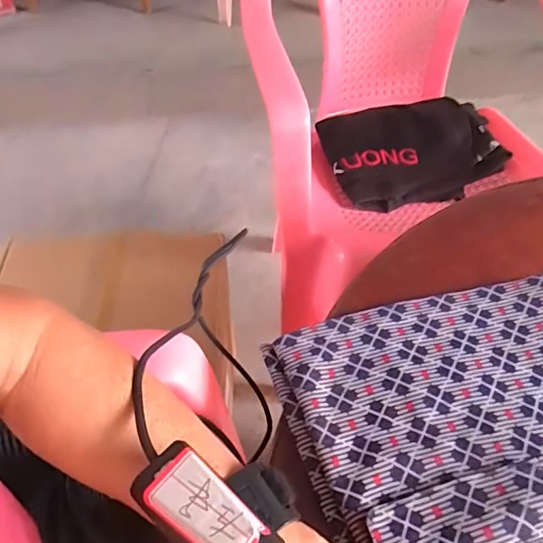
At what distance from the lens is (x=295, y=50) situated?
1610 millimetres

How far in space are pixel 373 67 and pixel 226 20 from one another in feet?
3.353

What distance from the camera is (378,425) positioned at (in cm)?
34.9

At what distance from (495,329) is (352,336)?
12.2 centimetres

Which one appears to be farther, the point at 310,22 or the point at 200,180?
the point at 310,22

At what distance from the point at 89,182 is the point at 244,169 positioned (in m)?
0.403

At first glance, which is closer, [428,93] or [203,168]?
[428,93]

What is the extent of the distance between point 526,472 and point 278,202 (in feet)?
1.266

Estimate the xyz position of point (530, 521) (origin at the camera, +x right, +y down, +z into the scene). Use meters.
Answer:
(0.161, 0.156, 0.301)

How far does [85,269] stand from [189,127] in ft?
2.726

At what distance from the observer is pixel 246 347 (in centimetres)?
99.9

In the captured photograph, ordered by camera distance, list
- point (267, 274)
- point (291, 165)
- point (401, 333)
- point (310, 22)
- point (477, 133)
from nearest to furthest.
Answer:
1. point (401, 333)
2. point (291, 165)
3. point (477, 133)
4. point (267, 274)
5. point (310, 22)

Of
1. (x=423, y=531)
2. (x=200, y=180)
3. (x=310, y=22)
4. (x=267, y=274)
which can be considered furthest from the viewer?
(x=310, y=22)

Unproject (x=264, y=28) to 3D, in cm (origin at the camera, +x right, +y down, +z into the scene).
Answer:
(-0.9, -30.0, 59.6)

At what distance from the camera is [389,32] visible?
80.4 cm

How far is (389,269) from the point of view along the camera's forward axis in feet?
1.486

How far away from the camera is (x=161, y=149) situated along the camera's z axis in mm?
1316

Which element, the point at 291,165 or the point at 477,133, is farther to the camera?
the point at 477,133

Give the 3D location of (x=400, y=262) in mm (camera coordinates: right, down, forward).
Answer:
(122, -9, 457)

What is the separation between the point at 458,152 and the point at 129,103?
1.278 m

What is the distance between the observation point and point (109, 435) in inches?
9.85

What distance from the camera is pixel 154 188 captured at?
1.289 metres

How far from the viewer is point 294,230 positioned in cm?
63.1
